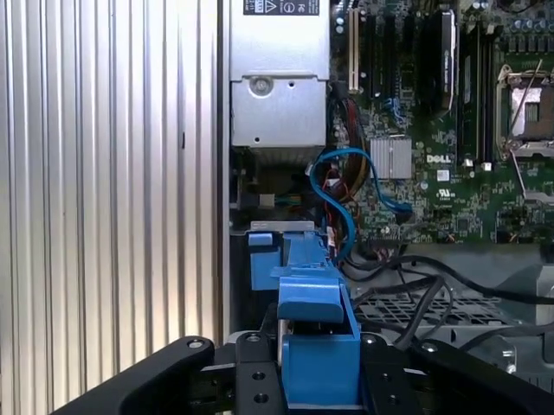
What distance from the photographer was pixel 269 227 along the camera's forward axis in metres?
0.236

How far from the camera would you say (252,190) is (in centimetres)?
27.1

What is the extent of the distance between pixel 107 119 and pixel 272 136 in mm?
250

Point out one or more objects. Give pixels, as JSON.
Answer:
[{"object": "blue disk wire", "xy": [338, 203]}]

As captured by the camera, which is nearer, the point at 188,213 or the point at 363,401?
the point at 363,401

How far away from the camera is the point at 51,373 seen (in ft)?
1.274

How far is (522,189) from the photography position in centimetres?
36.7

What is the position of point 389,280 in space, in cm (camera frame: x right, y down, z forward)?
(12.5, 7.6, 38.0)

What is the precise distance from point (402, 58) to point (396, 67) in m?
0.012

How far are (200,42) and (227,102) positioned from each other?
21.3 centimetres

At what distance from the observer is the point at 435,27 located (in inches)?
12.27

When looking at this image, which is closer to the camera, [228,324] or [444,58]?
[228,324]

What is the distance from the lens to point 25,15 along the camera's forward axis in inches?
15.02

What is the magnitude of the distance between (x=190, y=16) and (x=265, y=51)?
0.221m

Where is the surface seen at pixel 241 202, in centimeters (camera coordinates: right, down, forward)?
(-2.6, -0.7, 24.9)

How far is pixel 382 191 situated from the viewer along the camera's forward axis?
36.8cm

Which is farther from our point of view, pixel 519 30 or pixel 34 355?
pixel 34 355

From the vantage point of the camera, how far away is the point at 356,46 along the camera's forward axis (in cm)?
35.0
